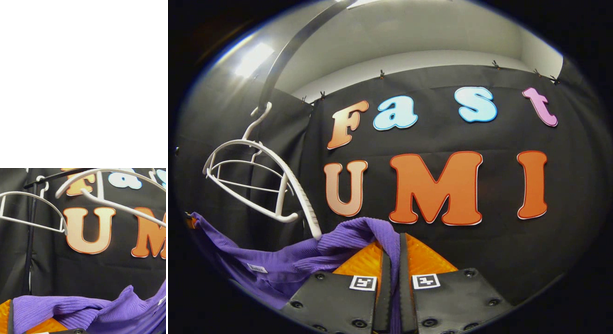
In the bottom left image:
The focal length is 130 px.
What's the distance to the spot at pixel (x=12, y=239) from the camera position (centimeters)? Its depth is about 66.6 cm.
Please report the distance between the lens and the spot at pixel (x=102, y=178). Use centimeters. About 70.1 cm from the camera.
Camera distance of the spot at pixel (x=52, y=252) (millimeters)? Estimated at 824 mm.
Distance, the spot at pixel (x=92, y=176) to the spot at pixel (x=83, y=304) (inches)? Roughly 33.2 in in a straight line.
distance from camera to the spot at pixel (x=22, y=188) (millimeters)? Roughly 738 mm.
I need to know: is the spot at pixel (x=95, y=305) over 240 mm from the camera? no
